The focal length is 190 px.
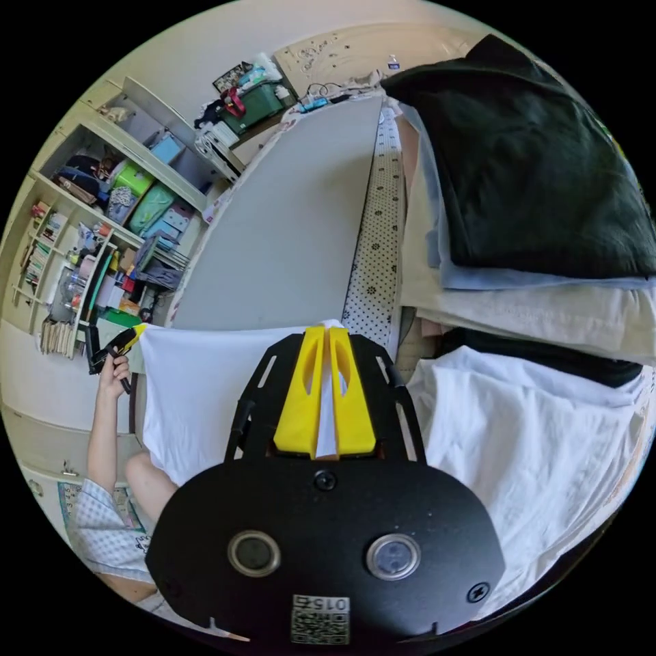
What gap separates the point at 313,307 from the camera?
30.3 cm

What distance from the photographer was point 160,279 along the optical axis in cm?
176.9

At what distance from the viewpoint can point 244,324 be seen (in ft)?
1.162

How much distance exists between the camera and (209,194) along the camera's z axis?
2.287 meters

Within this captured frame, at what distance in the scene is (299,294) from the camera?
32.0 centimetres

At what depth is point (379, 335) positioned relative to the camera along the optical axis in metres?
0.255

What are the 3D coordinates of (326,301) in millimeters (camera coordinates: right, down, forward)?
(-9, -56, 298)

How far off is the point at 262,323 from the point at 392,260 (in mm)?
244

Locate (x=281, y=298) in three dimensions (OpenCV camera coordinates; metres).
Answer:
(-0.090, -0.068, 0.334)

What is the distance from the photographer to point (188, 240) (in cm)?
224.7

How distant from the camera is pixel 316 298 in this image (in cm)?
30.7

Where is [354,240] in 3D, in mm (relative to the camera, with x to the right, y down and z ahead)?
(40, -169, 313)

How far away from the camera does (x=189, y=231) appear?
2223 millimetres
